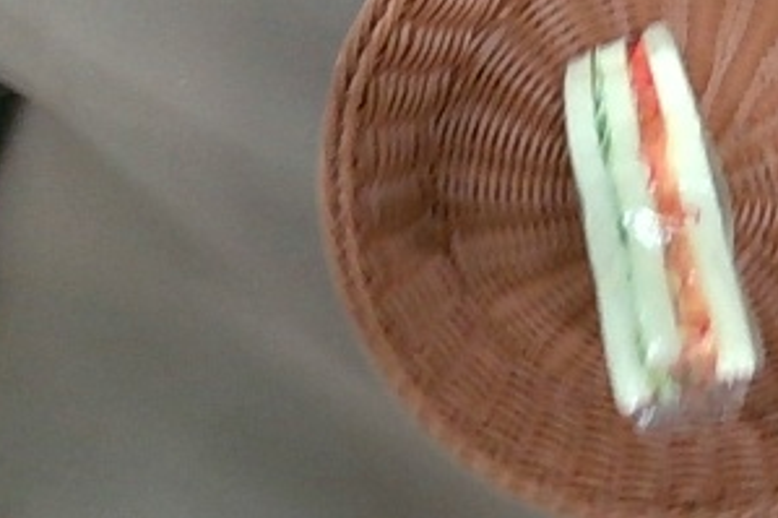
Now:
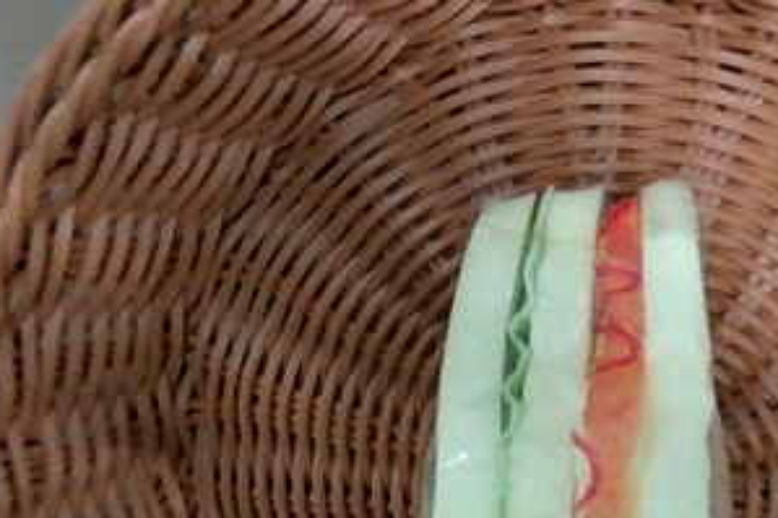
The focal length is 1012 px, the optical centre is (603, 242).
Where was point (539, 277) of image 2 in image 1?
[603, 93]
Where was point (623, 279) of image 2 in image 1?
[644, 81]
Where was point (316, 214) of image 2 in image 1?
[481, 99]
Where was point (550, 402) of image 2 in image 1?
[624, 145]
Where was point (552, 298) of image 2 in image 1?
[612, 100]
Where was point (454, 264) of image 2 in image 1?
[559, 102]
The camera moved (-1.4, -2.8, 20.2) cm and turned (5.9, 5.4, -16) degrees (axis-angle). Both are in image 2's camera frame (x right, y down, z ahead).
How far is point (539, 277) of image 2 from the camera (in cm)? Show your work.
In image 1: (603, 93)
Lens distortion: small
With the camera's turn undone = (603, 93) rotated by (-5.9, -5.4, 16) degrees = (535, 189)
Disparity in y = 189 - 277 = -88 px
Pixels from centre = 189 - 242 = -53 px
Depth = (focal length * move down - pixels from centre * move ahead) / disparity = (1012 * (-2.8) - (-53) * 20.2) / (-88) = (-2833.6 - (-1070.6)) / (-88) = -1763 / (-88) = 20.0 cm
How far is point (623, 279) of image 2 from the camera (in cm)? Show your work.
In image 1: (644, 81)
Lens distortion: small
With the camera's turn undone = (644, 81) rotated by (-5.9, -5.4, 16) degrees = (578, 189)
Disparity in y = 189 - 279 = -90 px
Pixels from centre = 189 - 242 = -53 px
Depth = (focal length * move down - pixels from centre * move ahead) / disparity = (1012 * (-2.8) - (-53) * 20.2) / (-90) = (-2833.6 - (-1070.6)) / (-90) = -1763 / (-90) = 19.6 cm
